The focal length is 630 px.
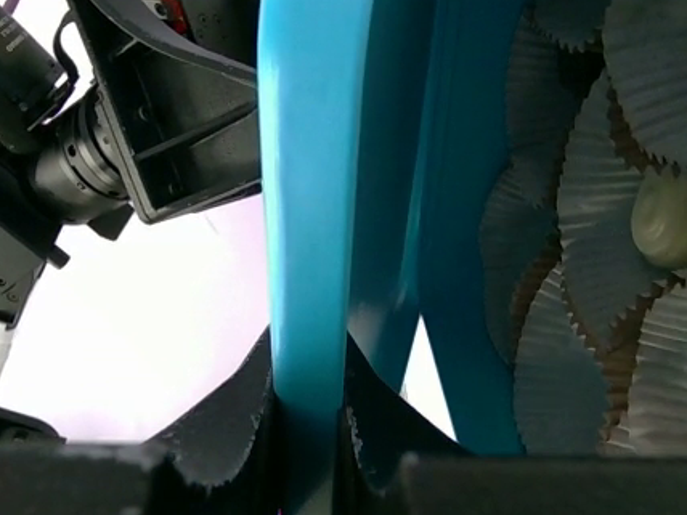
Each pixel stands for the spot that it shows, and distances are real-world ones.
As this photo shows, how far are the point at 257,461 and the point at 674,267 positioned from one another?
0.145m

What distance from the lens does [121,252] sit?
0.735 m

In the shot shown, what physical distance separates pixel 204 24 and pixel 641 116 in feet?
0.650

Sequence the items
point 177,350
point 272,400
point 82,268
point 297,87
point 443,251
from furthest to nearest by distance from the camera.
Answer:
point 177,350, point 82,268, point 443,251, point 272,400, point 297,87

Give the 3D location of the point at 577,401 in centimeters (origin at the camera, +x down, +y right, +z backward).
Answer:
(5.2, 8.3, -22.7)

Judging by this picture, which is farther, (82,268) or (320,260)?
(82,268)

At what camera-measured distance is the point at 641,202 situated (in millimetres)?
180

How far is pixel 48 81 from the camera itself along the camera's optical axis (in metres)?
0.291

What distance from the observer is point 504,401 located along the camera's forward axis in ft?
0.782

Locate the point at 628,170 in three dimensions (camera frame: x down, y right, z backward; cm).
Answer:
(-2.6, 8.4, -18.8)

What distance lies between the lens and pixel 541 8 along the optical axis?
0.687 feet

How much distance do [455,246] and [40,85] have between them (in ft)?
0.672

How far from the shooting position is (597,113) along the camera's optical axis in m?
0.180

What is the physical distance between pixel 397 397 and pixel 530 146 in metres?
0.165

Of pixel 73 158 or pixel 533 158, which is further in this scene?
pixel 73 158

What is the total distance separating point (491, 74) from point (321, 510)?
180mm

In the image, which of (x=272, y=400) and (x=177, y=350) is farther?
(x=177, y=350)

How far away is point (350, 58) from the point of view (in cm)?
7.3

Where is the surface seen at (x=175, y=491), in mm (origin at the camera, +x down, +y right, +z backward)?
(16, -11, -41)

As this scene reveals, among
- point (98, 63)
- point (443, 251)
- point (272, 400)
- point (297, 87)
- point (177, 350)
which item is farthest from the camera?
point (177, 350)

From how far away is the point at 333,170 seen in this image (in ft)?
0.263

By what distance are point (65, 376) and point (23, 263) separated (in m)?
0.575

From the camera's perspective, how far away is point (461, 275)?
280 mm
